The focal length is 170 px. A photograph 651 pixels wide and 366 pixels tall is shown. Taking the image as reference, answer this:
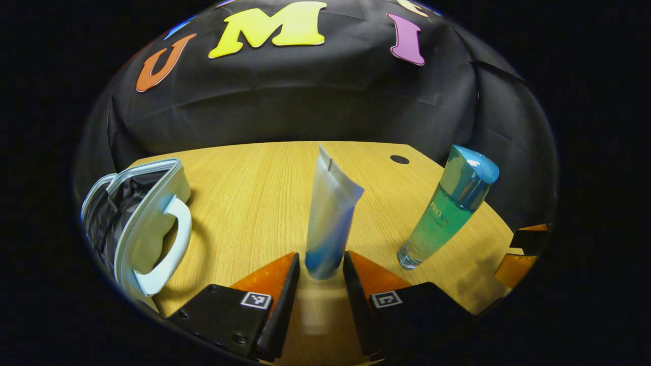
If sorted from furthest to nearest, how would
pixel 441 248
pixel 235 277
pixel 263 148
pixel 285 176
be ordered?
pixel 263 148 → pixel 285 176 → pixel 441 248 → pixel 235 277

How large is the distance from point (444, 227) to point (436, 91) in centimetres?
59.4

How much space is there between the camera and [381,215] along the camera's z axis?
207 millimetres

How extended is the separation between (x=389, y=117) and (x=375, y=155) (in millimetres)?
175

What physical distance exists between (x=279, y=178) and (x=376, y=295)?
249 mm

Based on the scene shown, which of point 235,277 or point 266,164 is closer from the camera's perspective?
point 235,277

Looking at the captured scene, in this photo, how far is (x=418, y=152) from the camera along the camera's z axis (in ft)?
1.465

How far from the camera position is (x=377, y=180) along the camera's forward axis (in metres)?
0.283

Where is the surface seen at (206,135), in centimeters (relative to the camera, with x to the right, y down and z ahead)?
(-36.3, -16.9, 37.3)

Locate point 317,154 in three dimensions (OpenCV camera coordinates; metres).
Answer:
(-0.018, -0.078, 0.363)

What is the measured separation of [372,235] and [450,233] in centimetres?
10.2

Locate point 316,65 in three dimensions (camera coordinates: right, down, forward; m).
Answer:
(-0.023, -0.353, 0.311)

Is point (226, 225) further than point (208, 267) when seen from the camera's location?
Yes

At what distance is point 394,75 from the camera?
0.346 metres

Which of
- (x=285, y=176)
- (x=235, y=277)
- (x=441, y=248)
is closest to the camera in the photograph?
(x=235, y=277)

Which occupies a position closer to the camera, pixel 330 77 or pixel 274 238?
pixel 274 238

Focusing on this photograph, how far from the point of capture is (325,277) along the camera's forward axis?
12.6 cm

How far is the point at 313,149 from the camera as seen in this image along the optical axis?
0.391 m

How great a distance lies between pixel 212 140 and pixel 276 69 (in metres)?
0.298

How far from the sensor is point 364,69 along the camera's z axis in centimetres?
33.0

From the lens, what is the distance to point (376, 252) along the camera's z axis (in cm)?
15.6

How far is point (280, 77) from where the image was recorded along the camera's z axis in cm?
31.9

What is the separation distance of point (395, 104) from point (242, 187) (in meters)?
0.484
